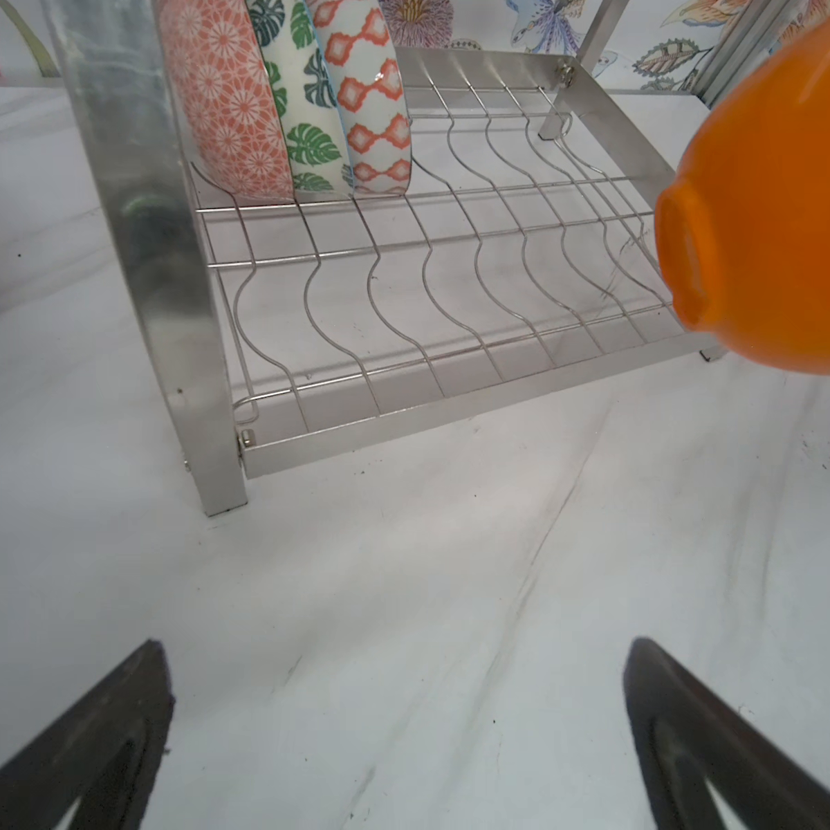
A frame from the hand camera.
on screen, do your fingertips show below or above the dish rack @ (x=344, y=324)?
In the picture, the fingertips are below the dish rack @ (x=344, y=324).
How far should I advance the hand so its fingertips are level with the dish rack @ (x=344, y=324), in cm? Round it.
24 centimeters more.
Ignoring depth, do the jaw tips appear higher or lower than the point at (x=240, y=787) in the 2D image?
The jaw tips are higher in the 2D image.
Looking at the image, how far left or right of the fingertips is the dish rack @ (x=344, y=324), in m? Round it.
My estimate is 0.03 meters to the left.
